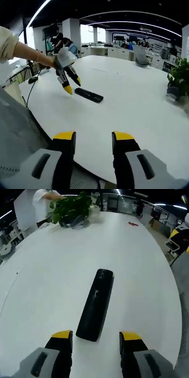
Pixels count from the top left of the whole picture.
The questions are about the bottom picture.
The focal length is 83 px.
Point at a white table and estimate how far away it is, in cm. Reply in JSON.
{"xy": [37, 268], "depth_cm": 22.6}
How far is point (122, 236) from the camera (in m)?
0.321
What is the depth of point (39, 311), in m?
0.156
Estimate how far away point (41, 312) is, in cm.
15.5
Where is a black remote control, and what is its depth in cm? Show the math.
Location: (95, 304)
Edges: (86, 301), (107, 307)
Size in pixels = √((107 - 86)² + (307 - 301)²) = 22 px
Real size ≈ 4.2 cm
Distance = focal length × real size / size in pixels = 83 × 4.2 / 22 = 15.8 cm
